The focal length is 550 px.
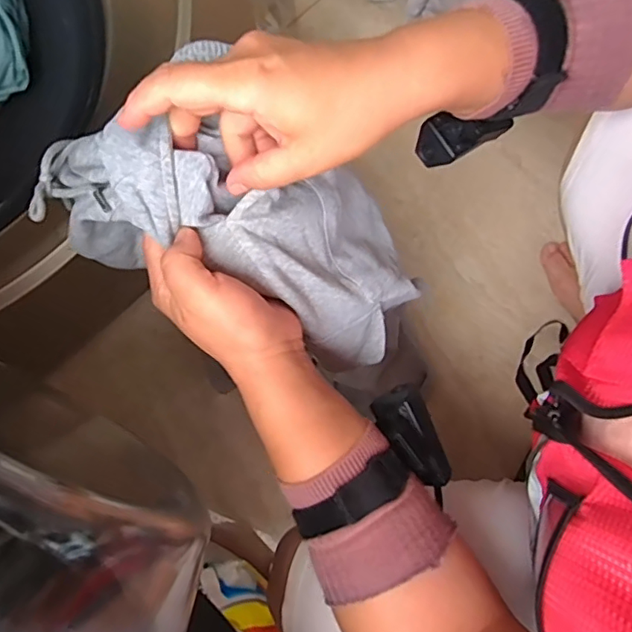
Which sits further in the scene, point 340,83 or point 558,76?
point 558,76

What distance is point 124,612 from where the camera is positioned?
0.717 ft

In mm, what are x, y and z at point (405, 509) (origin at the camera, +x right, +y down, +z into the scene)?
(53, 115, 325)

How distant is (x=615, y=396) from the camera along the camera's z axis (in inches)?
11.99

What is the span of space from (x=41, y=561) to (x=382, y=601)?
185 millimetres

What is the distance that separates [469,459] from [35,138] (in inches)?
23.86

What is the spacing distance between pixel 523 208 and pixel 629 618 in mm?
637

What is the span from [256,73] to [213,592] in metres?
0.51

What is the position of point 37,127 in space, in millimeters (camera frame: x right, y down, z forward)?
(-239, -161, 469)

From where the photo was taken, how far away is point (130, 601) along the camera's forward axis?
0.22 m

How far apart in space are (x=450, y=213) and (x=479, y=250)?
66 millimetres

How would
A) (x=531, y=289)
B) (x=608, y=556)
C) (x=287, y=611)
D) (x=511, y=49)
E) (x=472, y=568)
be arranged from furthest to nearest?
(x=531, y=289), (x=287, y=611), (x=472, y=568), (x=511, y=49), (x=608, y=556)

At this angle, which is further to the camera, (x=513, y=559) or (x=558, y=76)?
(x=513, y=559)

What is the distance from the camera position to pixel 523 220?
2.559 feet

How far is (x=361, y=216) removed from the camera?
47.4 centimetres

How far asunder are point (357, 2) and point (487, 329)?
0.54 metres

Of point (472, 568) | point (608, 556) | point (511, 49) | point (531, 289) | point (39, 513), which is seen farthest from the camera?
point (531, 289)

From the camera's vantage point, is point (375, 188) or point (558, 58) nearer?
point (558, 58)

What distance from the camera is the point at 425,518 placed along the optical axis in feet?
1.08

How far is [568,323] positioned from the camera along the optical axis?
2.421ft

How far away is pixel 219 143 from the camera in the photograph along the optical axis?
339mm

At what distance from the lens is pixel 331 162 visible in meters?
0.30

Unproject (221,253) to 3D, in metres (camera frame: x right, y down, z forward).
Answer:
(-0.059, -0.039, 0.343)
